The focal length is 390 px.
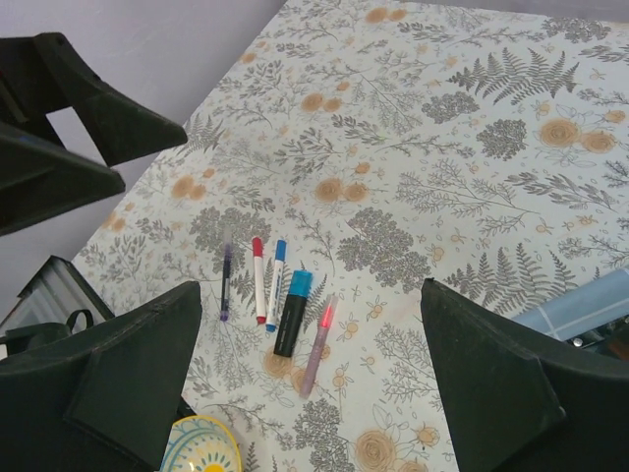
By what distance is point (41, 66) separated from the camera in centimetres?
27.0

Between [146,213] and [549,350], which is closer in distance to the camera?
[549,350]

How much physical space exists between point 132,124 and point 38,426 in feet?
0.901

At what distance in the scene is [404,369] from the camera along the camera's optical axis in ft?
1.323

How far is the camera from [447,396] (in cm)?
12.0

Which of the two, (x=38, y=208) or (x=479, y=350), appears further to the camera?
(x=38, y=208)

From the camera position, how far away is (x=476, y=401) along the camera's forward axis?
98 millimetres

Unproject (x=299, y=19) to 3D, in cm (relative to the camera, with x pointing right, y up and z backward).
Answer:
(-3.1, 43.4, -75.2)

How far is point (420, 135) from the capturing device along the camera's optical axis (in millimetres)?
523

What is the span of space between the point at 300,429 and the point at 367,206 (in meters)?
0.277

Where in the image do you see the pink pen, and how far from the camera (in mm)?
[318,344], 445 mm

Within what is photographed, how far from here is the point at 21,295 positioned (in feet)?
2.319

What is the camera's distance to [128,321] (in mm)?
101

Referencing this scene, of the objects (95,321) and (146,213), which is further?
(146,213)

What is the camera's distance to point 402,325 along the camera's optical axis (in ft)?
1.388

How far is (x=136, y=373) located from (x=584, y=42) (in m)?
0.622

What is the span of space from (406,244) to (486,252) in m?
0.089

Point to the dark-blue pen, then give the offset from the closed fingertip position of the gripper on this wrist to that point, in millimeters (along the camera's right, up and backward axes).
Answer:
[226, 282], offset (-121, -40, -388)

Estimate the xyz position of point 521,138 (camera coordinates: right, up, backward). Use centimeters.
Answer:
(25.0, 12.4, -46.4)
